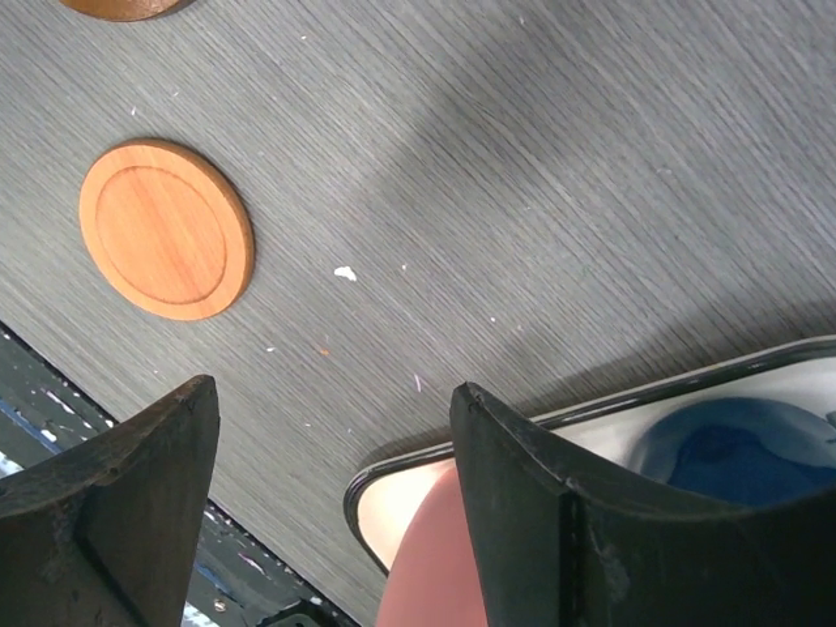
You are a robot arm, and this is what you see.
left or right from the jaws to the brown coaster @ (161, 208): left
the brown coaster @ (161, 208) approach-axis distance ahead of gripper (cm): 12.4
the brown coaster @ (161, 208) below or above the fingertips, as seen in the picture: above
